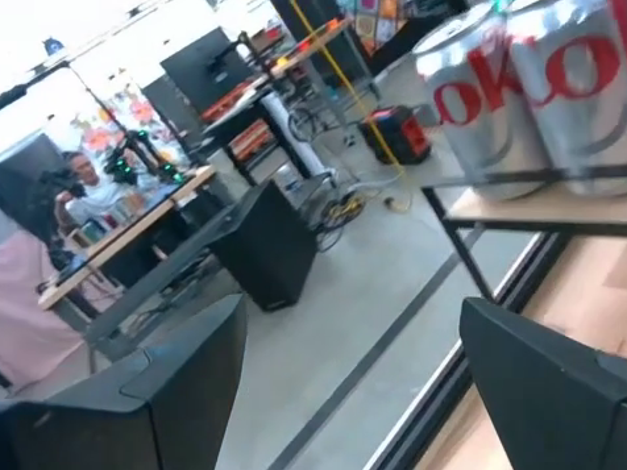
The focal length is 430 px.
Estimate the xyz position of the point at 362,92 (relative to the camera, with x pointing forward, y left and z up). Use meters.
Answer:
(4.319, -0.498, 1.436)

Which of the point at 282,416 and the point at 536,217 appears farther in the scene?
the point at 282,416

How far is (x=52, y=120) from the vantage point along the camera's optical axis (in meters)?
3.892

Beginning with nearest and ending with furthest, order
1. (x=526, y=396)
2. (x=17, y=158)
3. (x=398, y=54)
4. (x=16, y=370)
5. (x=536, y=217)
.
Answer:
1. (x=526, y=396)
2. (x=536, y=217)
3. (x=17, y=158)
4. (x=16, y=370)
5. (x=398, y=54)

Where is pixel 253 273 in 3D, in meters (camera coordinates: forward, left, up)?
(2.342, 0.328, -0.210)

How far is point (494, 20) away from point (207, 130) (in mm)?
3030

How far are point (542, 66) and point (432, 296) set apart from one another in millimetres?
1682

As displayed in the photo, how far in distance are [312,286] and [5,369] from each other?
3458 mm

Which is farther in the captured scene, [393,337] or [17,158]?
[17,158]

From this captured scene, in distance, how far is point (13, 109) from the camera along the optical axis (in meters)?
3.739

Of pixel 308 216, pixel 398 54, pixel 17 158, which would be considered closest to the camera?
pixel 308 216

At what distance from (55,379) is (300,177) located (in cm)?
274.7

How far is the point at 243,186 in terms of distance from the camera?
3433mm

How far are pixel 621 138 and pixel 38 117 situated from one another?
458.5 centimetres

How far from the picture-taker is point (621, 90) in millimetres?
210

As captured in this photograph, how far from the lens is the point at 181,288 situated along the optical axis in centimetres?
306.8

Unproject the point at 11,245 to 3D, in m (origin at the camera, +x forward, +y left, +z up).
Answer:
(4.002, 2.852, -0.100)

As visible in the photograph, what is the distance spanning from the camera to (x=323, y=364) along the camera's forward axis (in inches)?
74.07

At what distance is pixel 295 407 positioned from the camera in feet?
5.799

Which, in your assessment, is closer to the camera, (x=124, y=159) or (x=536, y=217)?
(x=536, y=217)

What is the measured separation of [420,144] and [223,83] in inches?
57.10

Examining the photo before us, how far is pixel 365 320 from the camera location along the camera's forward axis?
195.5 centimetres

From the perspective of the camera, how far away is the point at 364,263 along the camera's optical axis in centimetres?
235.0
